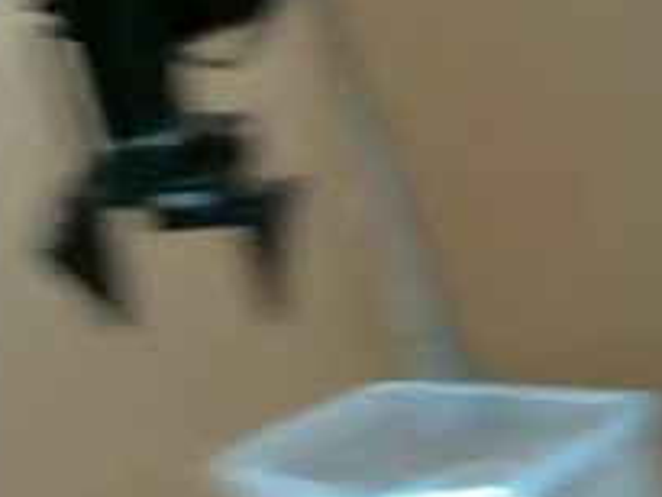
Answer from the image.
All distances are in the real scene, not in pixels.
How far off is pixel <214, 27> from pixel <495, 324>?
roughly 51.8 cm

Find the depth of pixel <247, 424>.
roughly 105.4 cm

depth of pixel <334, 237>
roughly 109.9 cm

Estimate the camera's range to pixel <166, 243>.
roughly 101.6 cm

